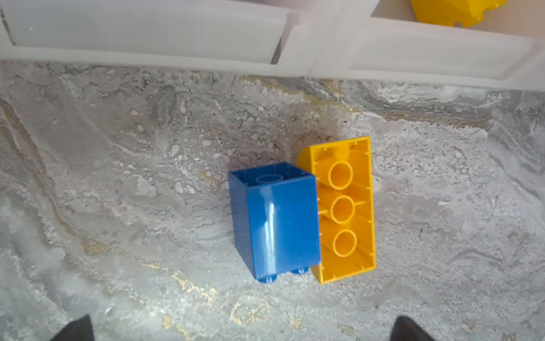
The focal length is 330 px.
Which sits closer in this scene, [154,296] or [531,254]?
[154,296]

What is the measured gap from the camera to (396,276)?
0.713ft

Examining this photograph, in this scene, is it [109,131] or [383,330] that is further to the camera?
[383,330]

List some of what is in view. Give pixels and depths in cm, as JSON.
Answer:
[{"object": "yellow brick", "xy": [343, 211], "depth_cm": 17.0}, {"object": "blue brick", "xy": [276, 221], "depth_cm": 14.4}]

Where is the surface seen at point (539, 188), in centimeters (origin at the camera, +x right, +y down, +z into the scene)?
(18.1, 1.0, 25.0)

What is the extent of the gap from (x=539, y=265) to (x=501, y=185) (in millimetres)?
73

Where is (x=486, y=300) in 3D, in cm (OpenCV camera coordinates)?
(14.3, 8.1, 25.0)

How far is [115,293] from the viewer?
156 millimetres

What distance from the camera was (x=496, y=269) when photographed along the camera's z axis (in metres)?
0.248

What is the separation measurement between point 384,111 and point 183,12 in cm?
12.8

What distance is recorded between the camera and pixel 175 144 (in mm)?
153

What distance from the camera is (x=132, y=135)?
146mm

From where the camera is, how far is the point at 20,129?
0.129 meters

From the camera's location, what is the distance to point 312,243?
0.153 meters

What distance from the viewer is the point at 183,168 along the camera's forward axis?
0.157m

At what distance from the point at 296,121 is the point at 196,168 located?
5.6cm

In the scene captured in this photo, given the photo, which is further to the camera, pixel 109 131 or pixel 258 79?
pixel 258 79

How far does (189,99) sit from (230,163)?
0.117 feet
